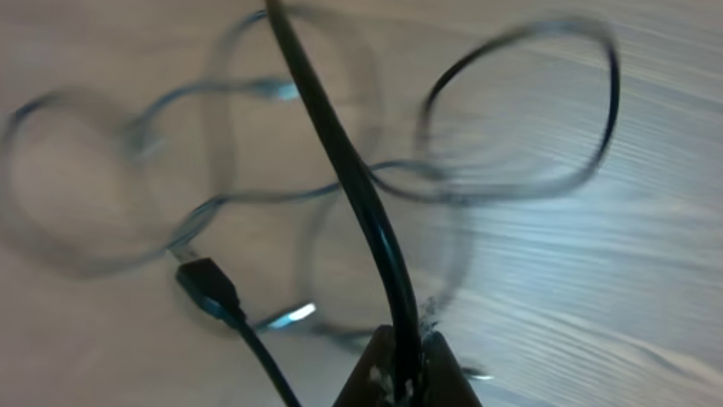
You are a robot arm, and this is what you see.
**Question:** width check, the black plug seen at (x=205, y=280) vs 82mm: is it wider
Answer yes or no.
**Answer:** No.

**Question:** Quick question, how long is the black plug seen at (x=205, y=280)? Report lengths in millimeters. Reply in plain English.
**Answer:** The longest visible dimension of the black plug seen at (x=205, y=280) is 72mm.

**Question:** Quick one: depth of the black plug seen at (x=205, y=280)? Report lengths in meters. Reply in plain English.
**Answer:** In camera coordinates, the black plug seen at (x=205, y=280) has a depth of 0.40m.

